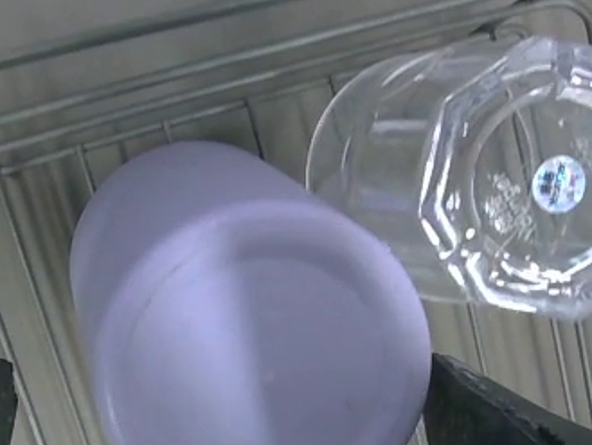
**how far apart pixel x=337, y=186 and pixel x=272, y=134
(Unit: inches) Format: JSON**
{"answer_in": 2.2}

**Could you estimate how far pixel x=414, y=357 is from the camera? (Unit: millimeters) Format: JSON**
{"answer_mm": 126}

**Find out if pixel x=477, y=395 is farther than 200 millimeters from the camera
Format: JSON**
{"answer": false}

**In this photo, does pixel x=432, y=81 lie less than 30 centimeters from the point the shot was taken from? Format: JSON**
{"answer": true}

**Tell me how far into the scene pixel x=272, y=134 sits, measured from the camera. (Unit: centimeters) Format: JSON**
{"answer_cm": 27.1}

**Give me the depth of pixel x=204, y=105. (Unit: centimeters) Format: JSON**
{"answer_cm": 26.5}

